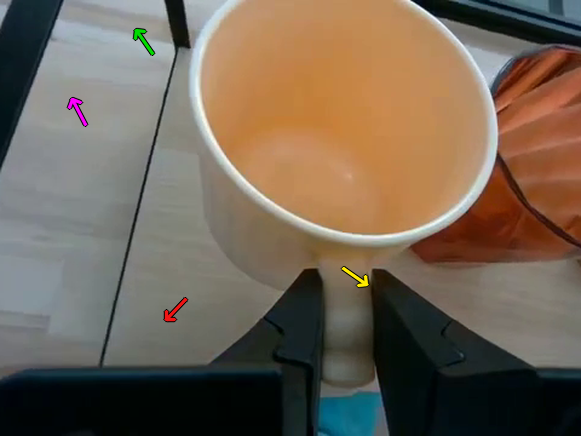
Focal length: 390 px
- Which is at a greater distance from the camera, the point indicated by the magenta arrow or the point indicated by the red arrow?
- The point indicated by the magenta arrow is the more distant one.
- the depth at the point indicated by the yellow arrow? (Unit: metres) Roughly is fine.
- About 0.10 meters from the camera.
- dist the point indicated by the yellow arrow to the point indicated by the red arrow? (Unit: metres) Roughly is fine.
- About 0.15 meters.
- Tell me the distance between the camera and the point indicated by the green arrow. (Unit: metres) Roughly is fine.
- About 0.31 meters.
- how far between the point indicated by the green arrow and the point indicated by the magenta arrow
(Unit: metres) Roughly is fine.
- Around 0.07 meters, point to point.
